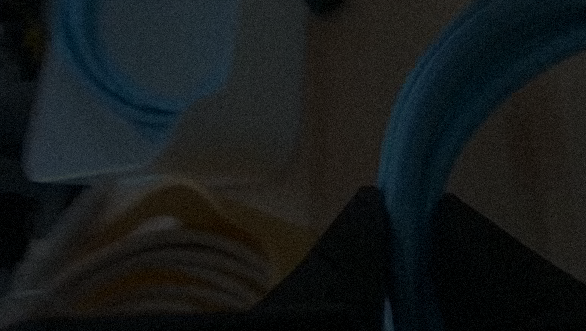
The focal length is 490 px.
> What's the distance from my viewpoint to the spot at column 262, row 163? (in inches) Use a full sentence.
The distance between the lens and the spot at column 262, row 163 is 10.4 in.
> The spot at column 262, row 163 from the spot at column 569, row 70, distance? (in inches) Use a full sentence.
Taking depth into account, the spot at column 262, row 163 and the spot at column 569, row 70 are 6.1 in apart.
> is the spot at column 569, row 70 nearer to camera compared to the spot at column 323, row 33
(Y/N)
Y
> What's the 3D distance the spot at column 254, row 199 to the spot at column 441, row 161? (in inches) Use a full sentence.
The direct distance between the spot at column 254, row 199 and the spot at column 441, row 161 works out to 7.9 in.
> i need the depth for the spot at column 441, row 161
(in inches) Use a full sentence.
The estimated depth of the spot at column 441, row 161 from the camera is 3.8 in.
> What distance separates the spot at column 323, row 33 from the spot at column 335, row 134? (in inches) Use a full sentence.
The Euclidean distance from the spot at column 323, row 33 to the spot at column 335, row 134 measures 2.5 in.
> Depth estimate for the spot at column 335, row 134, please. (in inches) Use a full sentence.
The spot at column 335, row 134 lies at roughly 10.2 in from the camera.
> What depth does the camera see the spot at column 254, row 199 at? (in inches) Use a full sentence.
The camera depth at the spot at column 254, row 199 is 11.4 in.
